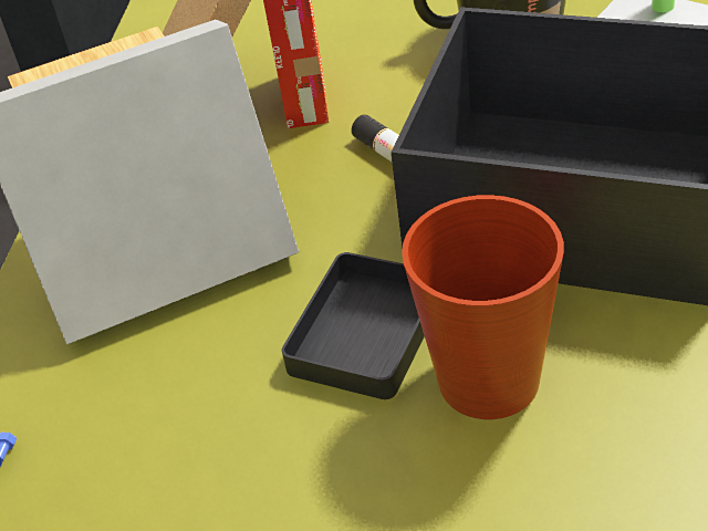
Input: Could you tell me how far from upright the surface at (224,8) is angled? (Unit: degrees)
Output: 1°
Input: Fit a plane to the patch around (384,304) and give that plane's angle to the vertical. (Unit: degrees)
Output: 90°
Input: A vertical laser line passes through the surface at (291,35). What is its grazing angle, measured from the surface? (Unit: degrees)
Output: 0°
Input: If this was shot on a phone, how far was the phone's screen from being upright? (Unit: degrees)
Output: 43°
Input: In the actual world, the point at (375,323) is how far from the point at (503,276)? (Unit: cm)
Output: 9cm
